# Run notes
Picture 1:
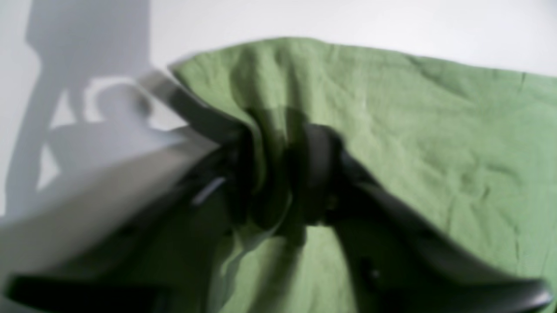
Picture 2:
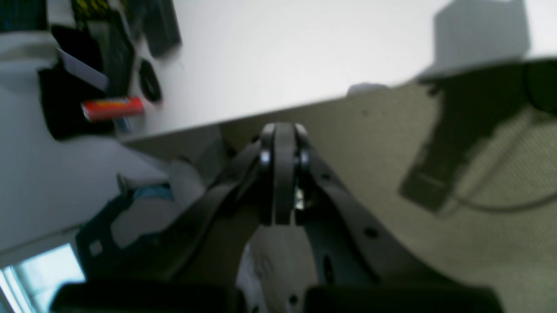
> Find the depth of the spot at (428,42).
Looks like 15.3 cm.
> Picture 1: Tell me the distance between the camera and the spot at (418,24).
13.7 cm from the camera.
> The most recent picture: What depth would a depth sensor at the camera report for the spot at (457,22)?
Approximately 13.8 cm.
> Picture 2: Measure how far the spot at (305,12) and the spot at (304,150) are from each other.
They're about 18.0 cm apart.
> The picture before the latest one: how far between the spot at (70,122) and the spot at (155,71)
Close to 3.8 cm.
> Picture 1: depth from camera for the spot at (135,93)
Estimated at 9.6 cm.
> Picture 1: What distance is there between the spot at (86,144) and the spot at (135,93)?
About 2.8 cm apart.
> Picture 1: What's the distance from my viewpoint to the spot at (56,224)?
Depth: 9.3 cm.
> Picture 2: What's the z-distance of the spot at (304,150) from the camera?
Looks like 9.9 cm.
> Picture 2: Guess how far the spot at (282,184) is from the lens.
Roughly 9.7 cm.
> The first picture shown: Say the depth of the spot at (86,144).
The spot at (86,144) sits about 9.3 cm away.
